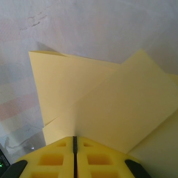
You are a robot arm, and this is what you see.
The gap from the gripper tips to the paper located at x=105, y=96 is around 44 mm.
